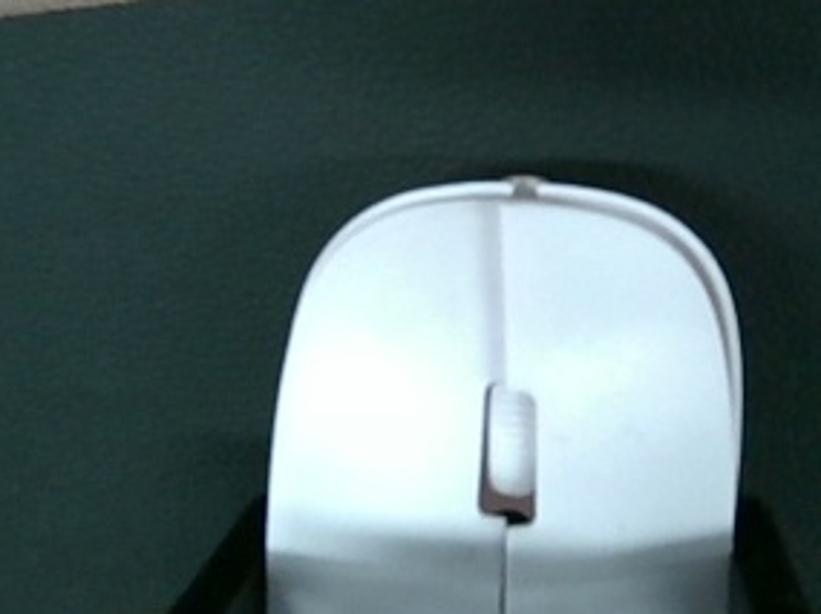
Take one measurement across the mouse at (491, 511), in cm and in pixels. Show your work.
Real size ≈ 5.7 cm
Edges: (269, 511), (733, 511)
Apparent size = 733 − 269 = 464 px
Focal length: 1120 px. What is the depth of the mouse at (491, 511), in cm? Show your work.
Depth = focal length × real size / apparent size = 1120 × 5.7 / 464 = 13.8 cm
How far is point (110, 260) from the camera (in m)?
0.160
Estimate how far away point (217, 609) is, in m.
0.126
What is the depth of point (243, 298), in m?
0.162
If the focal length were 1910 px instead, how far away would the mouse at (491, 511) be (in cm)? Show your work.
Depth = focal length × real size / apparent size = 1910 × 5.7 / 464 = 23.5 cm
